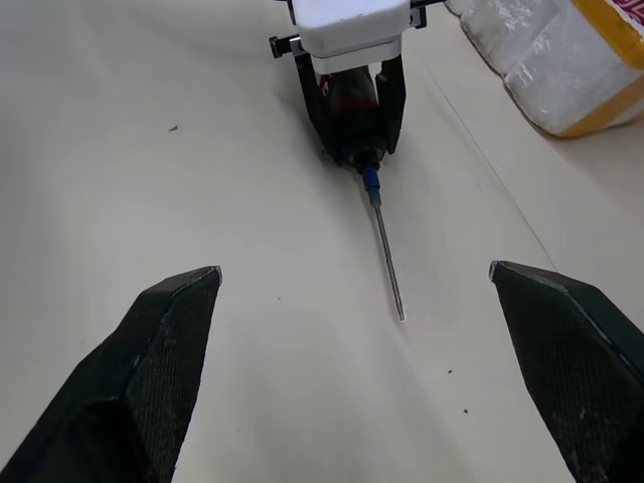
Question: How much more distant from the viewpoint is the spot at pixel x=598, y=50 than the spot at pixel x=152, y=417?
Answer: 23.6 cm.

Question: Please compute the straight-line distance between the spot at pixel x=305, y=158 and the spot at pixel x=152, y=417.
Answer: 22.2 cm.

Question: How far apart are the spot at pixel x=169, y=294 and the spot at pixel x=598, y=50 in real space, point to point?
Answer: 36.7 cm.

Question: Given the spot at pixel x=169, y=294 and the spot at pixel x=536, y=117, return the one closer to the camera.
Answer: The spot at pixel x=169, y=294.

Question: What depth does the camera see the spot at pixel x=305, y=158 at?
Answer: 26.8 cm.

